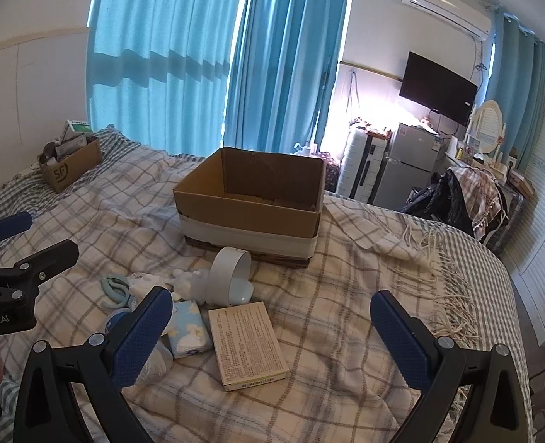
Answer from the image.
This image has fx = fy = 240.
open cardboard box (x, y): (249, 208)
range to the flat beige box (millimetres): 252
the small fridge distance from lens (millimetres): 1656
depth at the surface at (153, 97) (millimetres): 1129
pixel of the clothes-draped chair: (466, 197)
